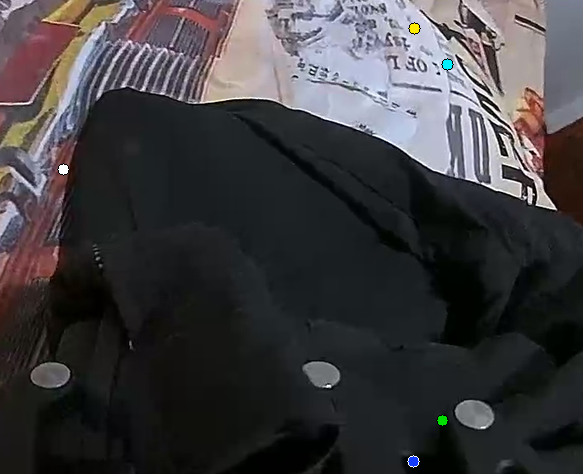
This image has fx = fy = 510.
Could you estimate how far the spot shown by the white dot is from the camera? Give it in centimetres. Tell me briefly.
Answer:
19.6cm.
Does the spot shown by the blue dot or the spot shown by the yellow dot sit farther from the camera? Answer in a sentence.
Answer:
The spot shown by the yellow dot is further.
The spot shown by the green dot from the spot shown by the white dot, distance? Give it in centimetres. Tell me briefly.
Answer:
17.8cm or so.
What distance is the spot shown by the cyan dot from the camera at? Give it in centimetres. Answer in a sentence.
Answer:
The camera is 29.0cm from the spot shown by the cyan dot.
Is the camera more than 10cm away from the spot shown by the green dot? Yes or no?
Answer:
No.
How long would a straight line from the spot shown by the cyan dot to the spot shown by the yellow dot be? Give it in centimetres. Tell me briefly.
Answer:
Looks like 3.0cm.
